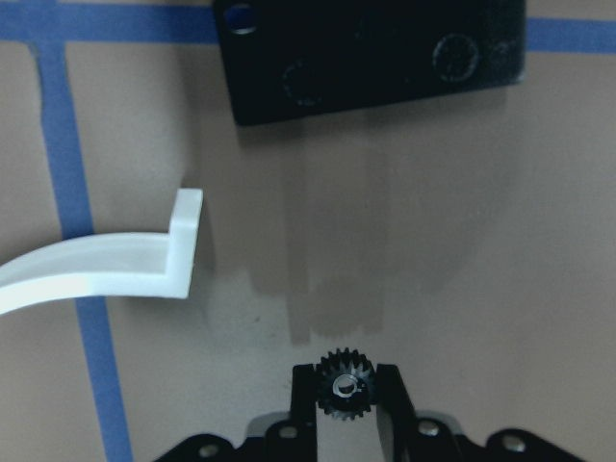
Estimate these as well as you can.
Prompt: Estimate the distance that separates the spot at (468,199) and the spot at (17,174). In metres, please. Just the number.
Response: 0.147

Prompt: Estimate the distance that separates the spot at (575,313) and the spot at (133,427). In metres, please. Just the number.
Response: 0.186

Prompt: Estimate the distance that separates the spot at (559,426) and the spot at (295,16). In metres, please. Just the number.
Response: 0.215

